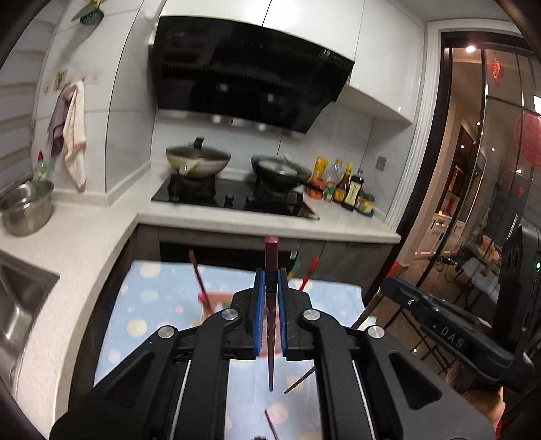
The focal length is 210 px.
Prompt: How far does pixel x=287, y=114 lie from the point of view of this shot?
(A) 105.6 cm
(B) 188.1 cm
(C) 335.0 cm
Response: A

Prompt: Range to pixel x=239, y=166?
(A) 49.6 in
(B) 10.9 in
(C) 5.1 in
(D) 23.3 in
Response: A

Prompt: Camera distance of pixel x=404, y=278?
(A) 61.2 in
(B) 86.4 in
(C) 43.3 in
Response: B

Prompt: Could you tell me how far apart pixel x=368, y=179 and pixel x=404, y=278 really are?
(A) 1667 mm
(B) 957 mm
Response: A

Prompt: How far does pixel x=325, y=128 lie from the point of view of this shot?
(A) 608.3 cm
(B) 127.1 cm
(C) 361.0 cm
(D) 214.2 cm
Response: B

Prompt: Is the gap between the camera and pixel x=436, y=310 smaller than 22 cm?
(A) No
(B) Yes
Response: B

